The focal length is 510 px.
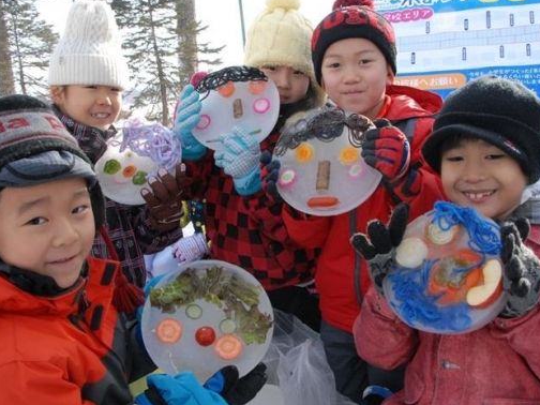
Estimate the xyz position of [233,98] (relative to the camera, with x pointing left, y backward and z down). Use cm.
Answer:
(12, -169, -35)

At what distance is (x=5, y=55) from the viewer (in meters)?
9.86

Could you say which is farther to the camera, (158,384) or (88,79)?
(88,79)

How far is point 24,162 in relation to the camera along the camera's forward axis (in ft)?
3.36

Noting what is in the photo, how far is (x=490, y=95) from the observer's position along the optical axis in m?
1.19

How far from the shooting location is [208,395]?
3.86 feet

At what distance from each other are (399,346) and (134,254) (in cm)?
99

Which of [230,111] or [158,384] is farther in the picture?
[230,111]

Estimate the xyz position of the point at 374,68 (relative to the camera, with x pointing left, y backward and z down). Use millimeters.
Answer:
(-320, -1555, -411)

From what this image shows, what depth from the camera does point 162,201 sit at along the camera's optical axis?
156 centimetres

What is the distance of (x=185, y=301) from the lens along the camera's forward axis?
5.08 feet

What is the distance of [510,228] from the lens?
0.95 metres

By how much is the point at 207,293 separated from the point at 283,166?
1.53 feet

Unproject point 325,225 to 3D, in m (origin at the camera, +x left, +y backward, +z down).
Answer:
(-0.16, -1.50, 0.07)

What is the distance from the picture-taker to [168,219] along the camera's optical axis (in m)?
1.63

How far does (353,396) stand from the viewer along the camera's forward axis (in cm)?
166

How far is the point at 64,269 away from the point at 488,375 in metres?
0.97

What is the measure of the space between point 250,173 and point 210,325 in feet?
1.57

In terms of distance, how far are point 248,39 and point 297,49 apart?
8.3 inches

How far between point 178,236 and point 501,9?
3.18 metres

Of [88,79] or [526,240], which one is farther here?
[88,79]

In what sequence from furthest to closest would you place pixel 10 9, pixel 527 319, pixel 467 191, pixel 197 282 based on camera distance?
pixel 10 9 > pixel 197 282 > pixel 467 191 > pixel 527 319

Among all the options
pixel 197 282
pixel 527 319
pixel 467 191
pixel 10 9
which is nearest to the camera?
pixel 527 319
